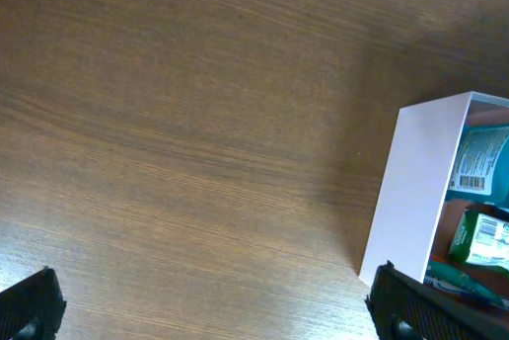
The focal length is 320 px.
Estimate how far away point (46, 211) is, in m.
0.336
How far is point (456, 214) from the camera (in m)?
0.352
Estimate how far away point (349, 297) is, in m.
0.352
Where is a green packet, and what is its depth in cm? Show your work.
Pixel: (492, 243)
Edge pixels: (490, 269), (506, 221)
Span in pixels = sqrt((506 - 490)^2 + (269 - 221)^2) = 51 px
True span ≈ 5.2 cm
Depth = focal length * true span / span in pixels = 320 * 5.2 / 51 = 32.6 cm
